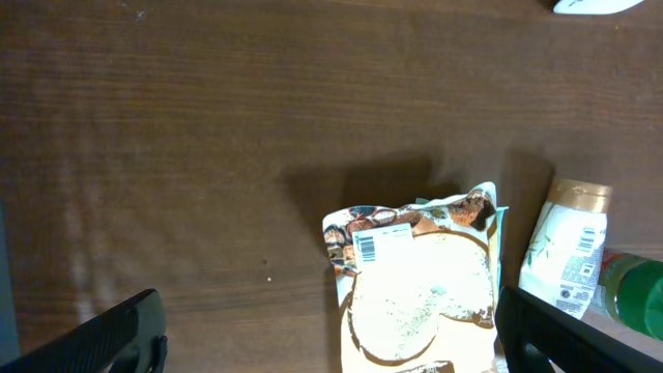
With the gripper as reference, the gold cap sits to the right.
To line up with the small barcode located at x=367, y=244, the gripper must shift right.
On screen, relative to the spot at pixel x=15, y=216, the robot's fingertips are lower.
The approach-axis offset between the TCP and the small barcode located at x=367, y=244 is 159 mm.
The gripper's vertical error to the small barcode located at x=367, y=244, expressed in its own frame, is 93 mm down.
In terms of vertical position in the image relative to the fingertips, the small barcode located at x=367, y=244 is further up.
